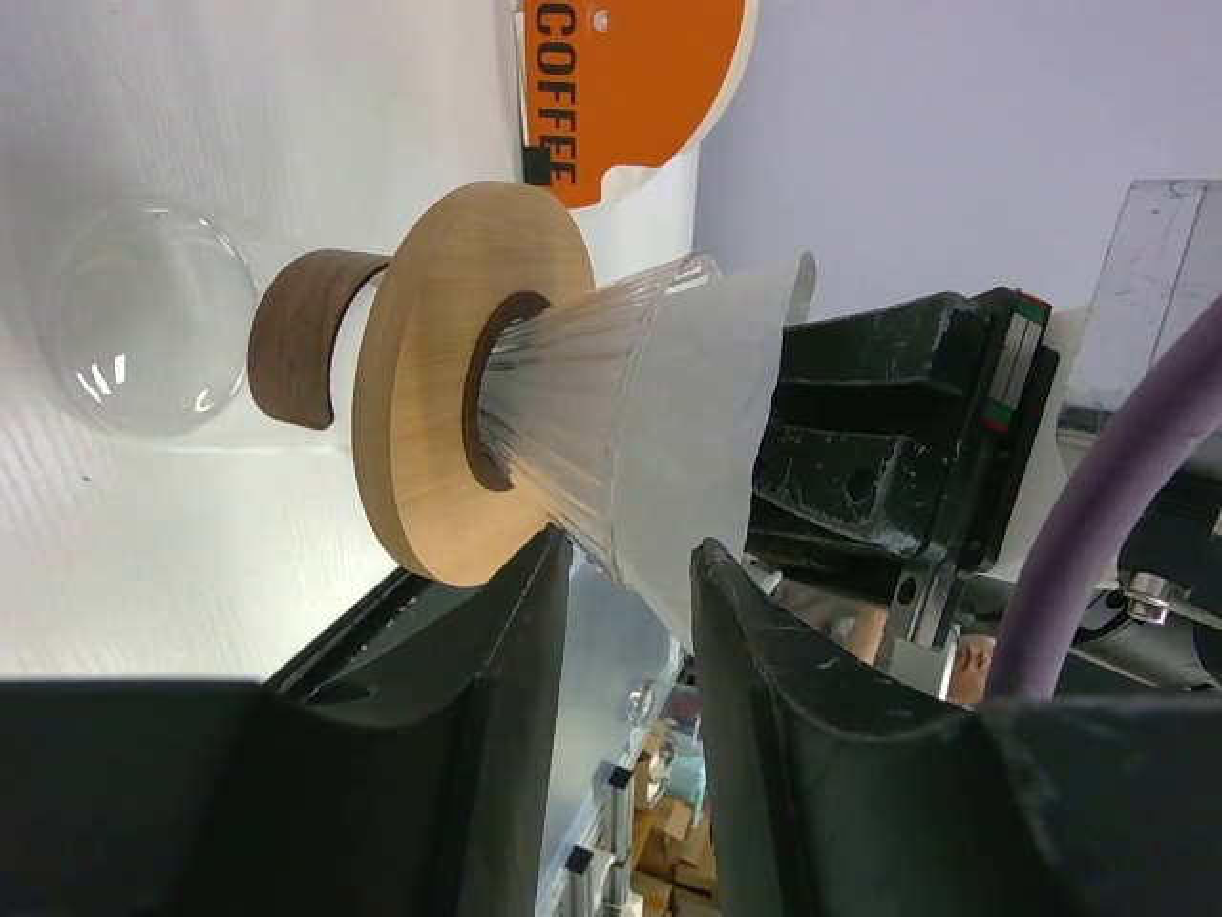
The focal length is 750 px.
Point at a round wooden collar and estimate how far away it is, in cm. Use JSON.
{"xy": [489, 243], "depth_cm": 19.5}
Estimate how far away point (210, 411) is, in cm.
29.4
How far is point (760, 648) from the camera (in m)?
0.088
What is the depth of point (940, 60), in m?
0.719
